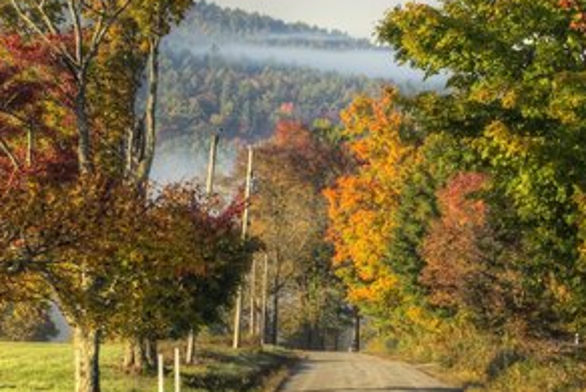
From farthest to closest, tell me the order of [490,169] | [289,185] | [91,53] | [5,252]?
[289,185] > [91,53] > [490,169] > [5,252]

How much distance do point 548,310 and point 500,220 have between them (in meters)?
7.67

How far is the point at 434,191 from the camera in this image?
4555 cm

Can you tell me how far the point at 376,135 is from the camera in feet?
178

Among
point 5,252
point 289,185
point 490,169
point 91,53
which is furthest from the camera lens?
point 289,185

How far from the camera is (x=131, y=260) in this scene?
1446cm

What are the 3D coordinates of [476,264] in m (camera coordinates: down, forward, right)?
(2.27, 29.16, 6.12)

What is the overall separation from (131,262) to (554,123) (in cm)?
733

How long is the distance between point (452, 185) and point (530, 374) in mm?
15664

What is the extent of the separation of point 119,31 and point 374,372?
17.4 m

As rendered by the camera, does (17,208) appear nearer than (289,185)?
Yes

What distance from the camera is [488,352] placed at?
1286 inches

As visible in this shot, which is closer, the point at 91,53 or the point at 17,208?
the point at 17,208

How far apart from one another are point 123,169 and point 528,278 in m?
12.4

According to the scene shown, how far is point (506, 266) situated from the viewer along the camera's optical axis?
26.7 metres

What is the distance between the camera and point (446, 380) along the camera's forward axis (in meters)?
31.8

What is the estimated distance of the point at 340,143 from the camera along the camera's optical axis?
78.6m

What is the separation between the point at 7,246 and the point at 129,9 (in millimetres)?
12533

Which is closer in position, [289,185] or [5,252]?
[5,252]

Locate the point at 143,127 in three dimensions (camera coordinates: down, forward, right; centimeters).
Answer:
(-211, 2767, -457)

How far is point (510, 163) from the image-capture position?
45.5ft

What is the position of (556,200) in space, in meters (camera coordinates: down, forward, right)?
(0.07, 13.91, 4.22)

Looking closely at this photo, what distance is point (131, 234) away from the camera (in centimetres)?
1418
